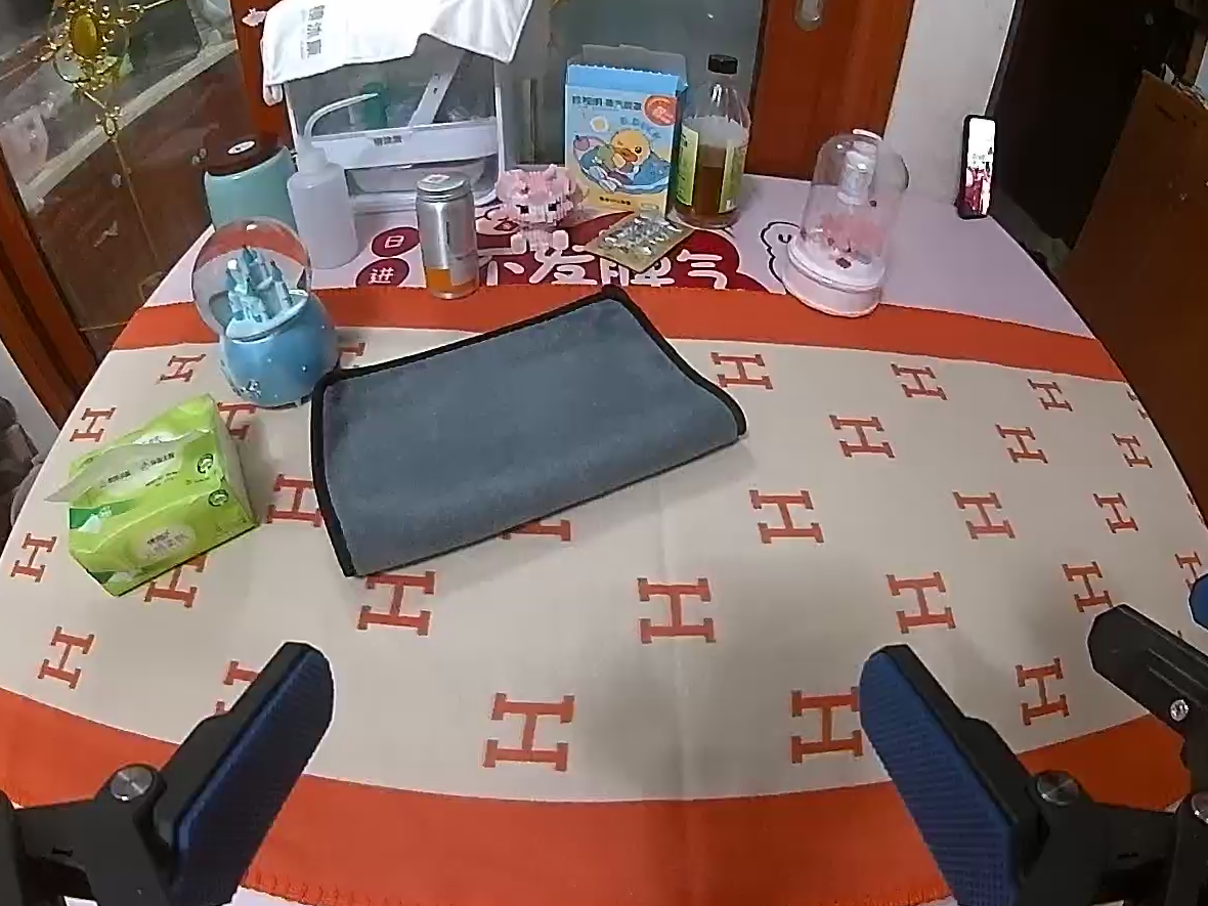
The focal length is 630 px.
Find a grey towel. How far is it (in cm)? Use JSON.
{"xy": [441, 449], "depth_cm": 43.7}
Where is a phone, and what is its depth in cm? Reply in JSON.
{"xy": [977, 131], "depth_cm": 67.3}
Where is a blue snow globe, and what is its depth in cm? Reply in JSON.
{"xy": [276, 343], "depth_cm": 43.5}
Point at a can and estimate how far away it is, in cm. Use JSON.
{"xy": [447, 228], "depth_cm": 51.7}
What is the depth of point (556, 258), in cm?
61.5
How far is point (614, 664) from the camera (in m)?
0.355
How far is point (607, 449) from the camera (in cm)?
42.8
